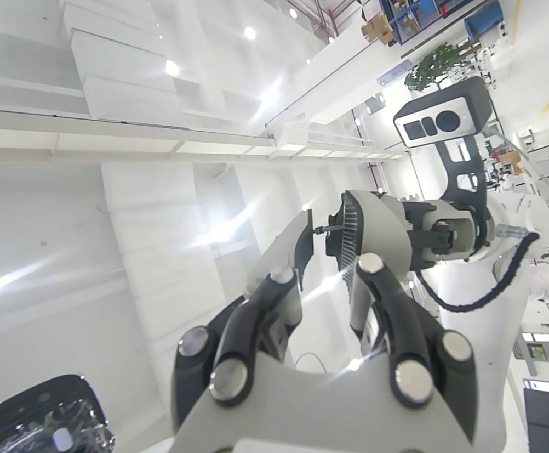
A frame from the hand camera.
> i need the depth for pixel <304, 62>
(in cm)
608 centimetres
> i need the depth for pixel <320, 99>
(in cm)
547 centimetres
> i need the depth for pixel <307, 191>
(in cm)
640 centimetres
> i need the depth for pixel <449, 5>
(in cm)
335 centimetres
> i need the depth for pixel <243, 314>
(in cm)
8 centimetres
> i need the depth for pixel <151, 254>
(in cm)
463 centimetres
